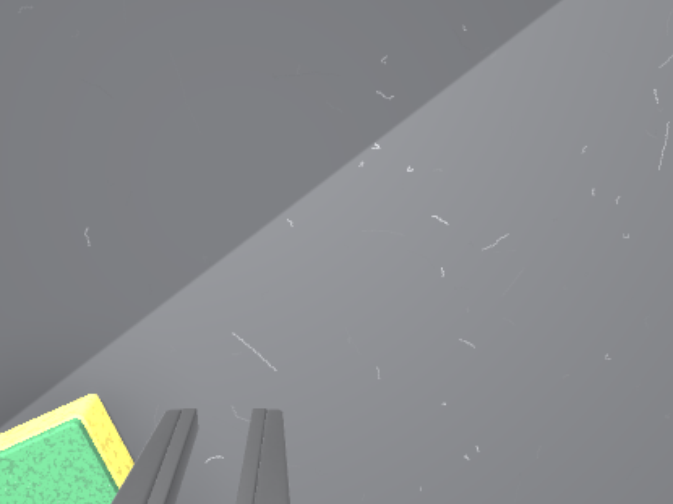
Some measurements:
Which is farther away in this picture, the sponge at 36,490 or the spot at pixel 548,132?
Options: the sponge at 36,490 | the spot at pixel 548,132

the spot at pixel 548,132

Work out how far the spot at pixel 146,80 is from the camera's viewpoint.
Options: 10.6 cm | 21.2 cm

21.2 cm

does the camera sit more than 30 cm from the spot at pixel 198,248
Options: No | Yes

No

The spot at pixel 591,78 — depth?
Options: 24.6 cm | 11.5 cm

24.6 cm

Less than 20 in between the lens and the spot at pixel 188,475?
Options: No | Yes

Yes

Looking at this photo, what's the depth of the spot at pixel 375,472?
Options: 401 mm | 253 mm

253 mm

